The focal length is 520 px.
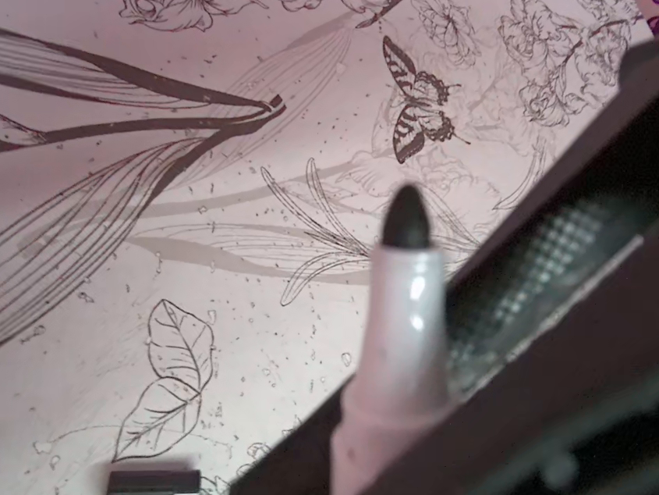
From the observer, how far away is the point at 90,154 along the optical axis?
26.1cm

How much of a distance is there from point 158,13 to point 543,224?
0.956ft

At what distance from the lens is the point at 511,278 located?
0.195 ft

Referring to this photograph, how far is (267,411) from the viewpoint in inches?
9.86

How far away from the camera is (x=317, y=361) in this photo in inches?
10.58

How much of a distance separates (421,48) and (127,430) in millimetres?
296

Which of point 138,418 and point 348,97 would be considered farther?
point 348,97

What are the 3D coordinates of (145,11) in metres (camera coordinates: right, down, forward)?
(-0.095, -0.117, 0.299)

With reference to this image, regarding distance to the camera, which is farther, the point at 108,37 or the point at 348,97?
the point at 348,97

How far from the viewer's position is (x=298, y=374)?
262mm

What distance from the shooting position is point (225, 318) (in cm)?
25.8

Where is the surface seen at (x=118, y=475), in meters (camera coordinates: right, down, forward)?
(-0.081, 0.084, 0.213)

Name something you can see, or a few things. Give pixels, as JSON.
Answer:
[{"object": "white pen", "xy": [396, 333]}]

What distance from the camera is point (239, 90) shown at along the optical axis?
1.002 ft

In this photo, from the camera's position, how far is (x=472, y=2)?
42.2 centimetres

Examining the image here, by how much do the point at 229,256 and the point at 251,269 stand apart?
0.012 meters

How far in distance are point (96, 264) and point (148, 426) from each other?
70 mm

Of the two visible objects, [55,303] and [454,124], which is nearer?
[55,303]
